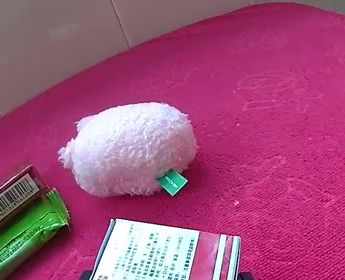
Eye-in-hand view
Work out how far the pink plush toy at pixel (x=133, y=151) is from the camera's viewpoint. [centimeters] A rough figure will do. 16 cm
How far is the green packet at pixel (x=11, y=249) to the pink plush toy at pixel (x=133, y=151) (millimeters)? 98 mm
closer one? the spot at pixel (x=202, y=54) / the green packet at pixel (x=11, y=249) the green packet at pixel (x=11, y=249)
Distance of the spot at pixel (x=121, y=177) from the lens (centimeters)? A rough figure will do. 16 cm
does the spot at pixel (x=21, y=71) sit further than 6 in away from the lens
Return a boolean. true
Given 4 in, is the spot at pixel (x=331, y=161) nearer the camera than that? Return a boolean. false
